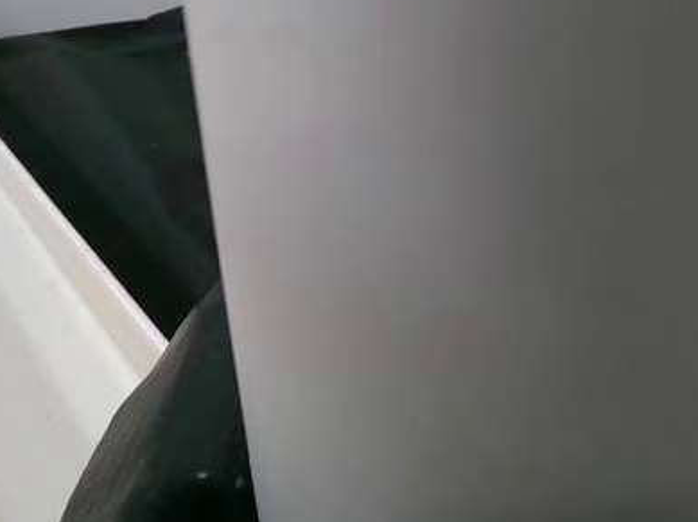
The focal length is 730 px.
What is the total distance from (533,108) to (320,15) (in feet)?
0.049

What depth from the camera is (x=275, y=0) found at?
0.047 metres

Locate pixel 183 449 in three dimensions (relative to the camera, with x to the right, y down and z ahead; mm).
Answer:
(-13, 15, 60)

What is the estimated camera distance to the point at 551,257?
4.8 centimetres

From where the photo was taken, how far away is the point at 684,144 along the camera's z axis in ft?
0.144

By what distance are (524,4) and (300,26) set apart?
1.5 cm

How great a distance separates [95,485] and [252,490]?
0.013 m

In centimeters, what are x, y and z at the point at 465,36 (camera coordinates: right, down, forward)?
(0.7, -1.4, 4.2)

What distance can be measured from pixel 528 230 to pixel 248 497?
0.106 ft

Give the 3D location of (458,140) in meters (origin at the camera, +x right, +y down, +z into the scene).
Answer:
(0.007, -0.008, 0.045)

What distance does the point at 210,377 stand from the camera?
6.5 centimetres

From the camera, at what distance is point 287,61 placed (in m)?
0.048

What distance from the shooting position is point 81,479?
2.54 inches

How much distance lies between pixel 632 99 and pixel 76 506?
0.054 metres

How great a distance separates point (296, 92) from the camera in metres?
0.049

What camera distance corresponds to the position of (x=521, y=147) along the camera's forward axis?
1.76 inches

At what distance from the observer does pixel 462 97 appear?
0.044 meters
